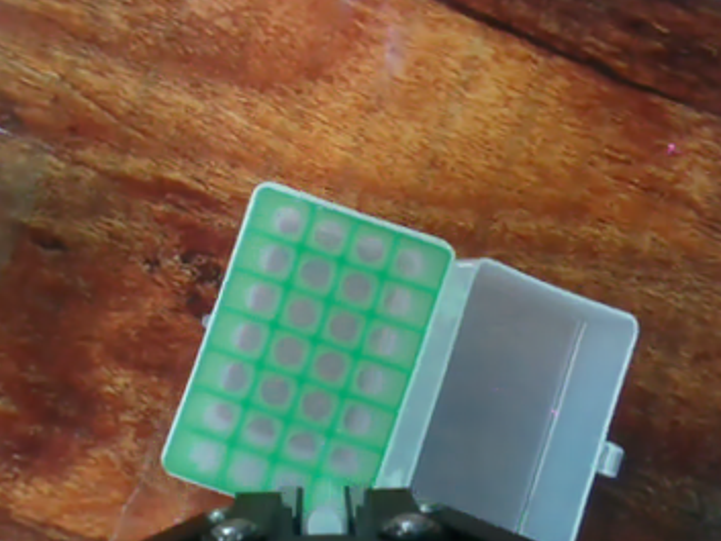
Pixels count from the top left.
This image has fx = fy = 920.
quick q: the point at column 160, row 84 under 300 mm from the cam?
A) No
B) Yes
A)
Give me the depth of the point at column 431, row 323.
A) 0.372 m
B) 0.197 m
A)
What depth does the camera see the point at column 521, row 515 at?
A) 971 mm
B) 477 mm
B)
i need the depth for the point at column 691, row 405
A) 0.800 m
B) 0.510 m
B)
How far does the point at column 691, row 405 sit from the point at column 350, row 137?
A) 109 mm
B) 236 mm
B)
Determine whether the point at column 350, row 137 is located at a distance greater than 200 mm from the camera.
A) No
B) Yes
B)
